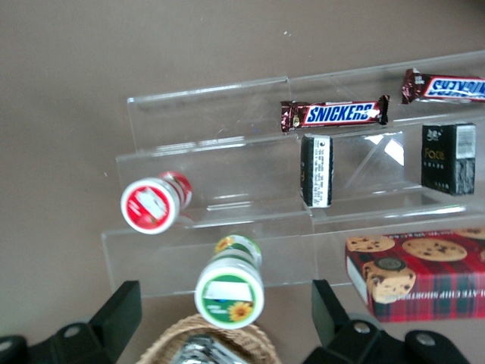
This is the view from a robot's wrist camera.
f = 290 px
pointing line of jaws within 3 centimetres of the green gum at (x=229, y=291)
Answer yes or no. No.
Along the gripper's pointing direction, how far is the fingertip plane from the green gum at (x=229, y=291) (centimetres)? 7.1 centimetres.
